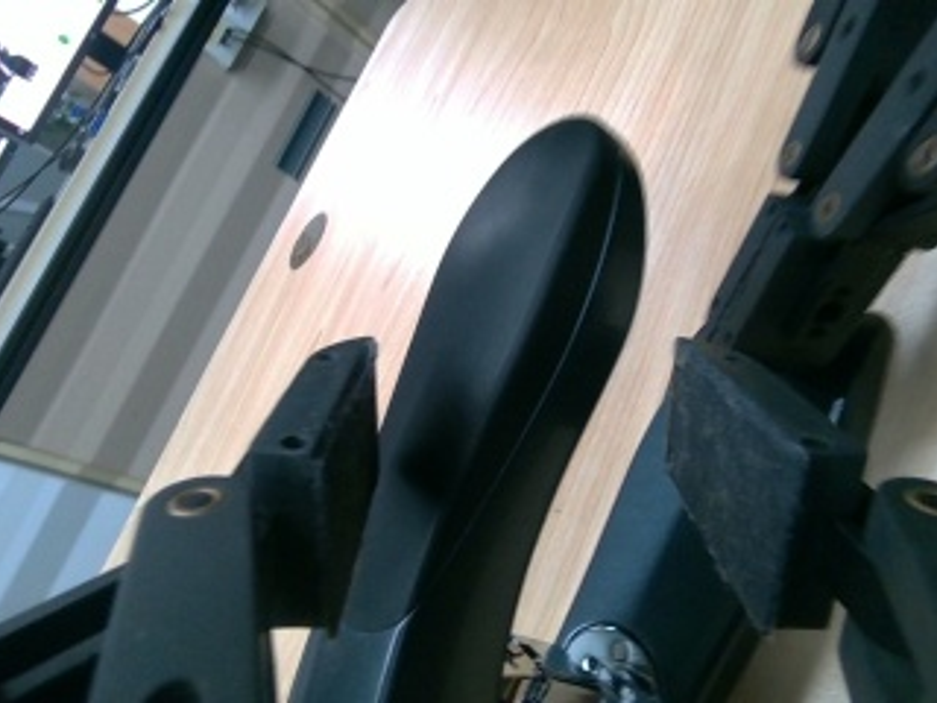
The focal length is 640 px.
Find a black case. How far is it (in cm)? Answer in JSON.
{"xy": [496, 364], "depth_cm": 10.2}
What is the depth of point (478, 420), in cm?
10.1
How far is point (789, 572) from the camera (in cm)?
6.9
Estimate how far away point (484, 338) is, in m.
0.106
